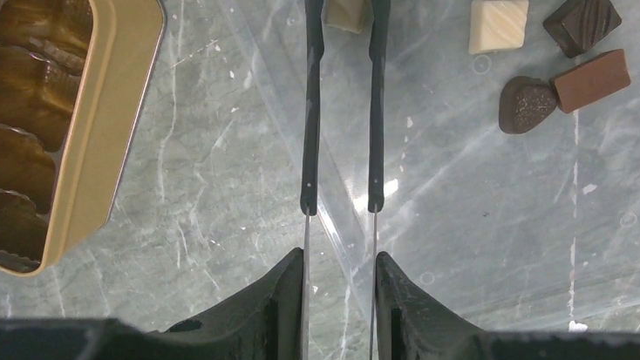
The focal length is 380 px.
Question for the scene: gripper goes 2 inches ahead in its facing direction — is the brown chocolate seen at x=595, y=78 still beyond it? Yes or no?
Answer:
yes
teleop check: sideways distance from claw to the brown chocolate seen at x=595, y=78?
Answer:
right 5.2 inches
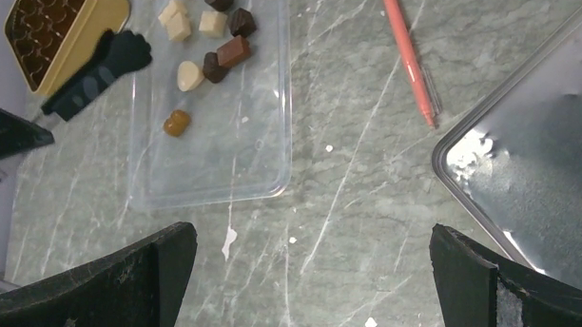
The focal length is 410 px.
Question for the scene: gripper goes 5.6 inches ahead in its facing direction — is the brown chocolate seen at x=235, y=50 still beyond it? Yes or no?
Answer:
yes
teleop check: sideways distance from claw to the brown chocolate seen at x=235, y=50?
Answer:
left 3.7 inches
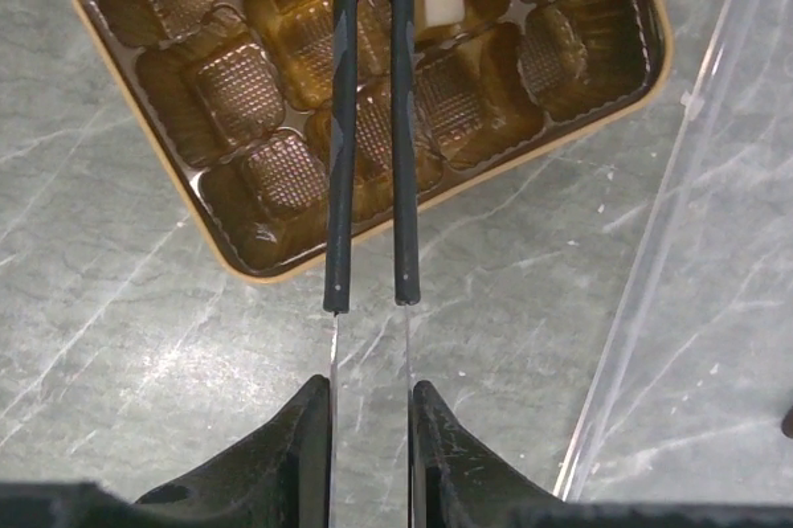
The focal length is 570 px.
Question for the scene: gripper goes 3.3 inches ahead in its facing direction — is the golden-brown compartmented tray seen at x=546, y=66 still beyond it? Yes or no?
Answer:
yes
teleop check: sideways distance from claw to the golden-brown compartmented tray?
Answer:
right 2.7 inches
